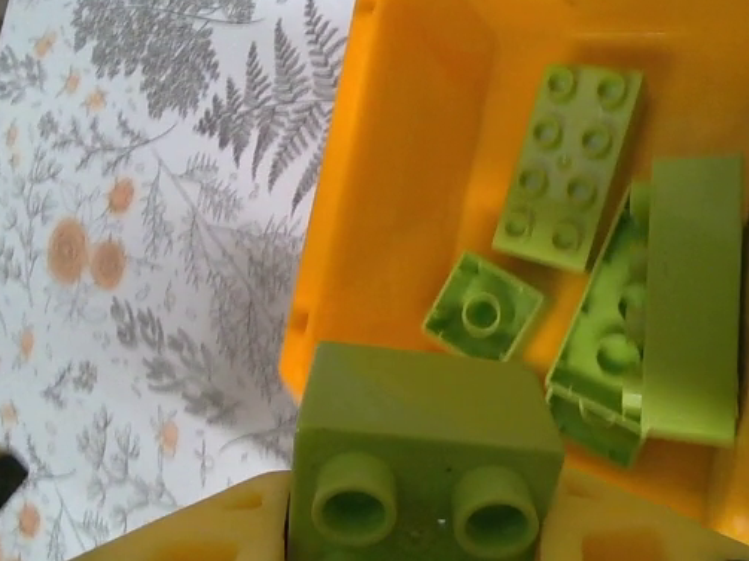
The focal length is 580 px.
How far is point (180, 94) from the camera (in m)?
0.308
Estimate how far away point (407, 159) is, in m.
0.180
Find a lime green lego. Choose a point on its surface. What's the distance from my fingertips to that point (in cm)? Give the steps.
Where the fingertips would meet: pixel (403, 499), depth ≈ 9.3 cm
Lime green lego: pixel (420, 493), depth ≈ 7.3 cm
Forward = object depth - fingertip depth = 7.3 - 9.3 = -2.0 cm
Right of the fingertips ≈ 0.2 cm
Down from the fingertips ≈ -0.9 cm
Total distance = sqrt(forward^2 + right^2 + down^2) = sqrt((-2.0)^2 + 0.2^2 + (-0.9)^2) = 2.2 cm
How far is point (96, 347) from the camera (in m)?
0.327
